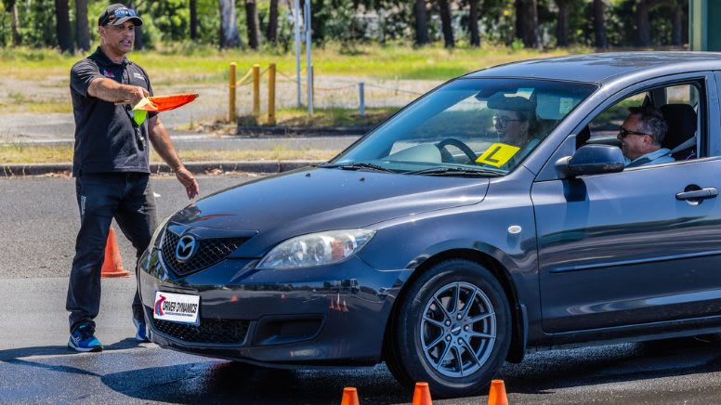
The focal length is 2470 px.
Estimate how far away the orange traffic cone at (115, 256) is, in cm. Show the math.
Edge pixels: (110, 227), (128, 276)
Real size: about 38.4 cm
Size in pixels = sqrt((128 - 110)^2 + (276 - 227)^2) = 52 px
Distance from the camera = focal length * real size / size in pixels = 2470 * 38.4 / 52 = 1824.0 cm
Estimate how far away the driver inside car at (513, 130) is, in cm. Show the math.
Edge pixels: (496, 94), (516, 164)
Real size: about 36.7 cm
Size in pixels = sqrt((516 - 496)^2 + (164 - 94)^2) = 73 px
Distance from the camera = focal length * real size / size in pixels = 2470 * 36.7 / 73 = 1241.8 cm
